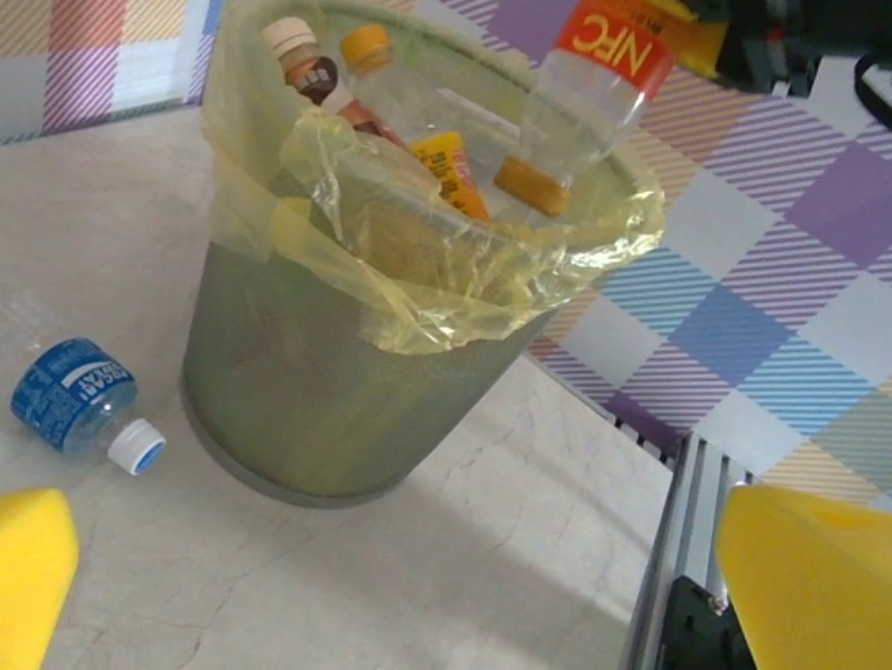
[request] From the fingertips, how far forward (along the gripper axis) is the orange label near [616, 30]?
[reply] 9.9 inches
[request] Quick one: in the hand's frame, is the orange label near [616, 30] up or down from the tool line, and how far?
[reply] 1.8 inches up
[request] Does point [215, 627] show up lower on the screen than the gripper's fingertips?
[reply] yes
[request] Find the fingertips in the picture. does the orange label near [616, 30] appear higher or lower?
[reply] higher
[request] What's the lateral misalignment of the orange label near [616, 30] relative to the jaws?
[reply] 4.2 inches to the right
